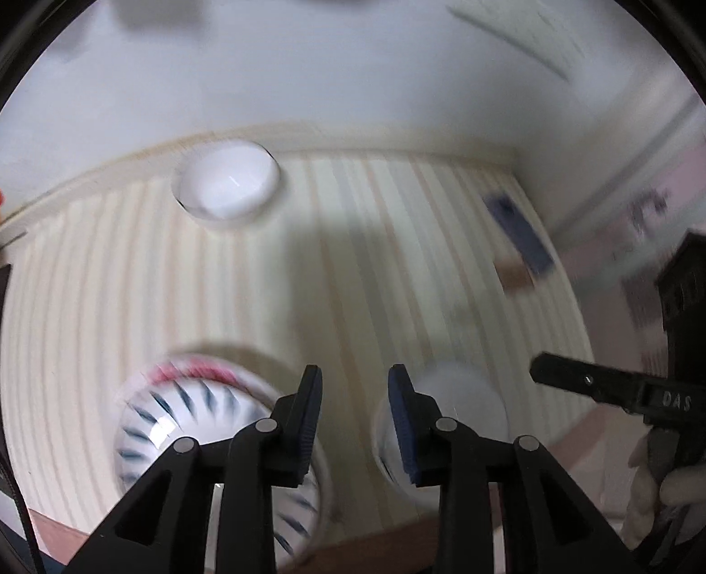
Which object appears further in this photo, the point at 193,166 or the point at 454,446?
the point at 193,166

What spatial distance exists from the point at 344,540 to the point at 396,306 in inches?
10.16

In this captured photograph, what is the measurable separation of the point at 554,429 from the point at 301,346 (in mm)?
366

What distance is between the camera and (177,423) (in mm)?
185

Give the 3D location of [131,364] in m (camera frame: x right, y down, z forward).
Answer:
(-0.229, 0.076, 0.210)

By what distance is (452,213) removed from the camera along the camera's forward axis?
38.0cm

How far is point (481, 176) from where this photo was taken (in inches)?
17.44

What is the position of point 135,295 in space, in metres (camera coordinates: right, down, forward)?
(-0.241, 0.006, 0.238)

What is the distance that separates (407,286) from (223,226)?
22.3 centimetres

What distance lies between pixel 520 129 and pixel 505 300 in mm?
324

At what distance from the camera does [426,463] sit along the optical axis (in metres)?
0.06

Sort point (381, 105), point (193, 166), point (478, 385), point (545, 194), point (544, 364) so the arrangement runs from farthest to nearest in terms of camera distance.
point (545, 194) > point (381, 105) > point (193, 166) > point (478, 385) > point (544, 364)

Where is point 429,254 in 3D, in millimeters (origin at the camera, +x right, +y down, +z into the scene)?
(95, -41, 339)

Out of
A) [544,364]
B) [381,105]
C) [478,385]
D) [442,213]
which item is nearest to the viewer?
[544,364]

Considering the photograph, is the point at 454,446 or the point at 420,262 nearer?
the point at 454,446

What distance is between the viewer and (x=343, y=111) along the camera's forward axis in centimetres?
32.1

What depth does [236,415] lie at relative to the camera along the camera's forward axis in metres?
0.20

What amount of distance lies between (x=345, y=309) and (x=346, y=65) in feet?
0.95

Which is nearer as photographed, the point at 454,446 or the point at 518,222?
the point at 454,446

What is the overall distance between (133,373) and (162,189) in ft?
0.79

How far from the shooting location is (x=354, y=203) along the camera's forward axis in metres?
0.35

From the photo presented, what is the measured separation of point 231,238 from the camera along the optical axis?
29.0 centimetres

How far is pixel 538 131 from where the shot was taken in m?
0.38
